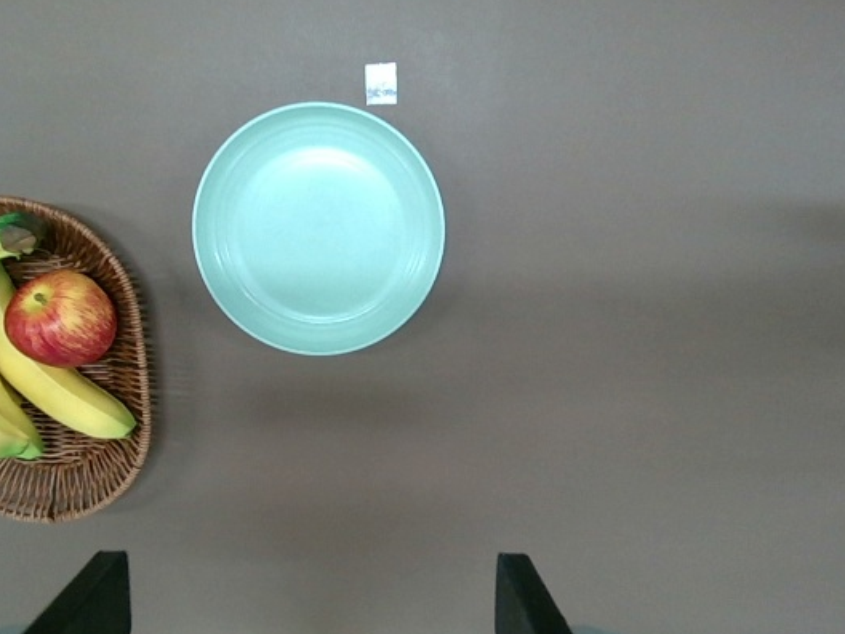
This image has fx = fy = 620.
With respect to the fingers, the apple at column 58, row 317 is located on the left.
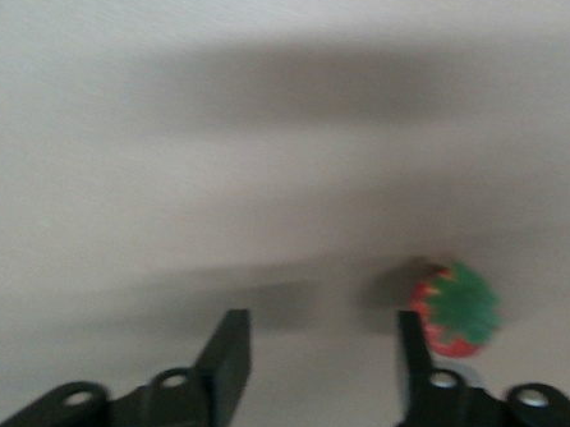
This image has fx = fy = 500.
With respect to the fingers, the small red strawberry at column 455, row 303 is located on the right.
